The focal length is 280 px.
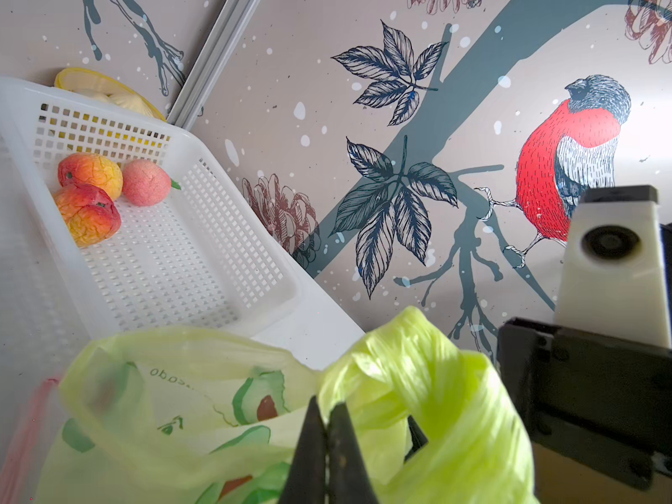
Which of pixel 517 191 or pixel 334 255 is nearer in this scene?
pixel 517 191

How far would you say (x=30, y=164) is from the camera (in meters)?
0.236

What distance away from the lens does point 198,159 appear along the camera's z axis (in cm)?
47.7

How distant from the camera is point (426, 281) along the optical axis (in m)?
0.713

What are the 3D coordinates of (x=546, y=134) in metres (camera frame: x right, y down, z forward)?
(0.408, -0.214, 0.569)

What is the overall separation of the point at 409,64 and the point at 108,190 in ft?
1.861

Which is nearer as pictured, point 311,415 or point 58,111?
point 311,415

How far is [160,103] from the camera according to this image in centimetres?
64.9

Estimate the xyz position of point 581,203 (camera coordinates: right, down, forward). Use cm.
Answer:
(13.5, -2.5, 16.3)

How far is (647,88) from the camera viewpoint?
1.703 feet

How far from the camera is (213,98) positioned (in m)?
0.673

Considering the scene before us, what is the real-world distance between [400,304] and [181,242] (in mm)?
532

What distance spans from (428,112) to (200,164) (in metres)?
0.460

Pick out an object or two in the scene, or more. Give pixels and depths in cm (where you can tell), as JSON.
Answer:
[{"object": "white basket", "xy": [191, 271], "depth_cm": 42.5}, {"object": "yellow-green film", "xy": [421, 392]}]

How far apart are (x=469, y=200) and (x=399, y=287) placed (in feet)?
0.822

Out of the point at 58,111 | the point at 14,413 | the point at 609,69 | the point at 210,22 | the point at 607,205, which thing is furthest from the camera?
the point at 210,22

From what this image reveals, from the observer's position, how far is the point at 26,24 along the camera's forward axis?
363 mm

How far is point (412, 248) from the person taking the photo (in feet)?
2.279
